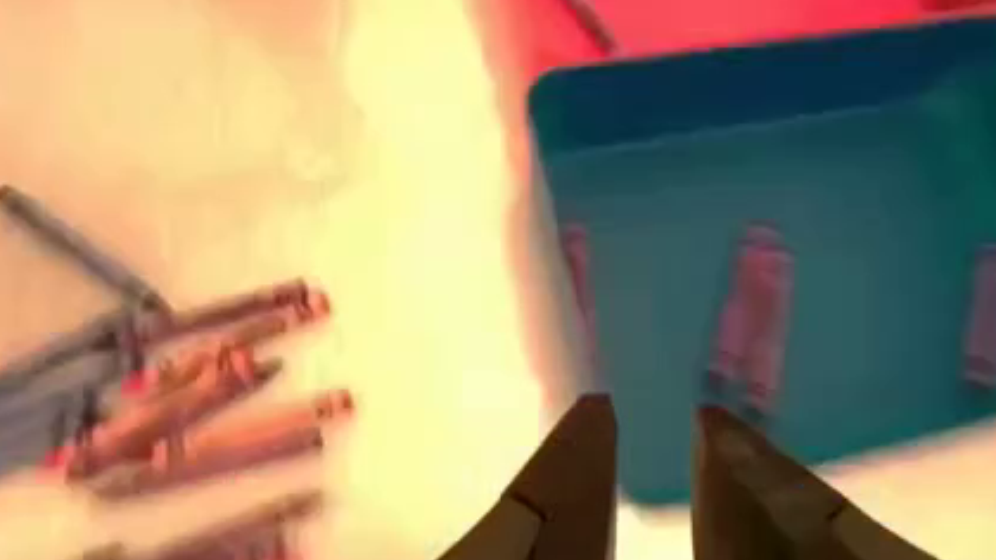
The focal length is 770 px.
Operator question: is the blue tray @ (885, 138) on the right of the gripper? yep
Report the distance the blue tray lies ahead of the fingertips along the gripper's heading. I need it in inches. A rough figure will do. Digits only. 13
